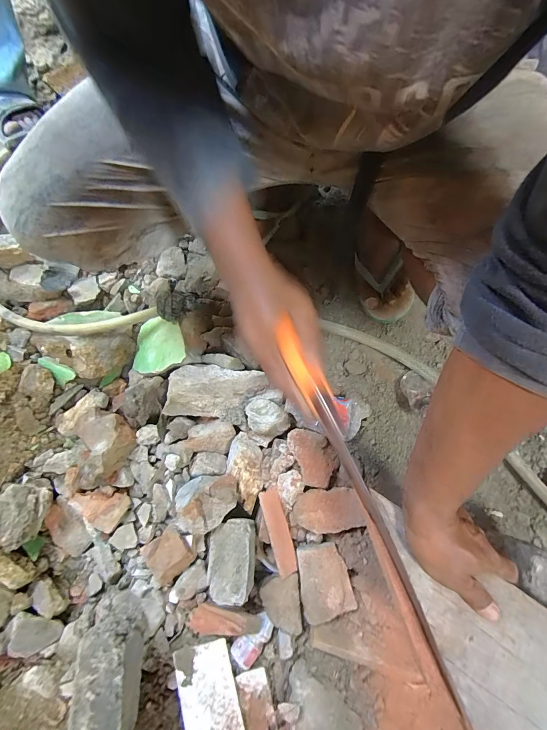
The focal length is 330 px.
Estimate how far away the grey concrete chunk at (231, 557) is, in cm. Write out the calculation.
Edge pixels: (232, 518), (231, 607)
Real size ≈ 14.0 cm
Size in pixels = √((232 - 231)² + (607 - 518)²) = 89 px
Depth = focal length · real size / size in pixels = 330 · 14.0 / 89 = 51.9 cm
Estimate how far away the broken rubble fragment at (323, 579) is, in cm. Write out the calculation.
Edge pixels: (309, 544), (331, 621)
Real size ≈ 12.6 cm
Size in pixels = √((331 - 309)² + (621 - 544)²) = 80 px
Depth = focal length · real size / size in pixels = 330 · 12.6 / 80 = 52.0 cm
